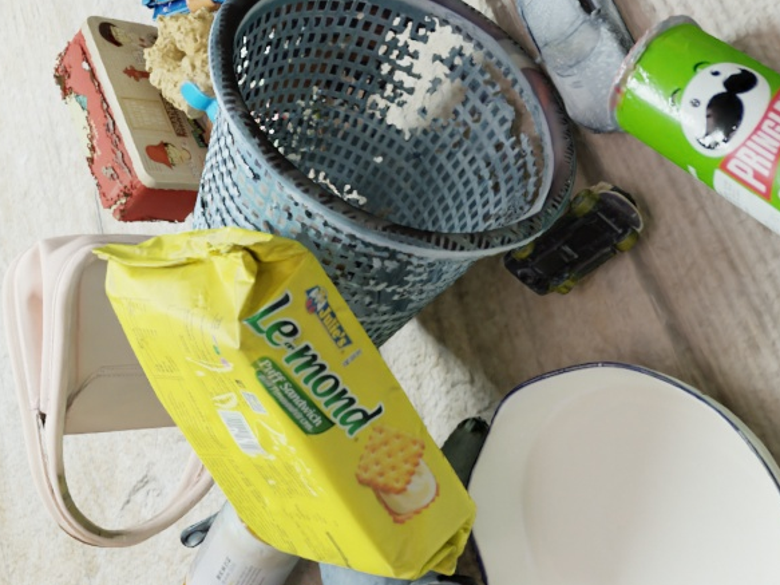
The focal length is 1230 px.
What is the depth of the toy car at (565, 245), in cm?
72.3
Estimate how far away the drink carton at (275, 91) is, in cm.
88.3
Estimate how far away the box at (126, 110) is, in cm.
101.3
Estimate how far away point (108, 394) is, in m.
0.864
